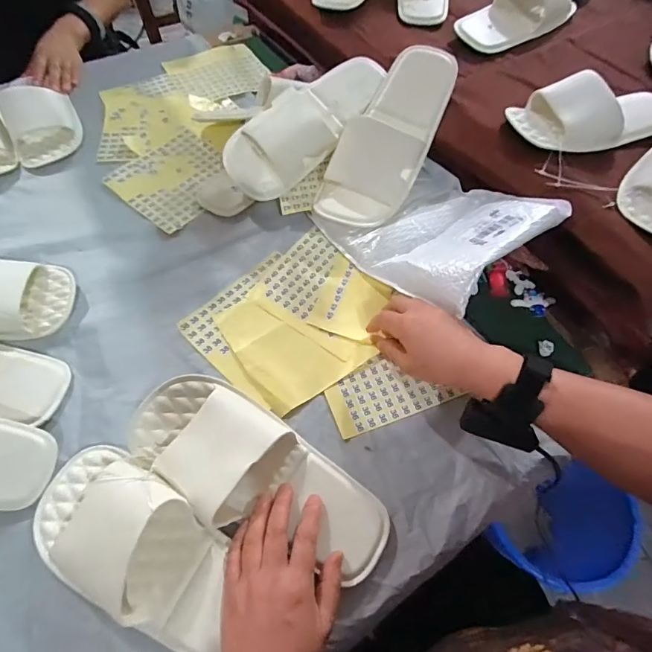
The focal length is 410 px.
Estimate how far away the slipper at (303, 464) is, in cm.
40.1
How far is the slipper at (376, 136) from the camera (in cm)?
56.1
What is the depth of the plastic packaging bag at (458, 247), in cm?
53.0
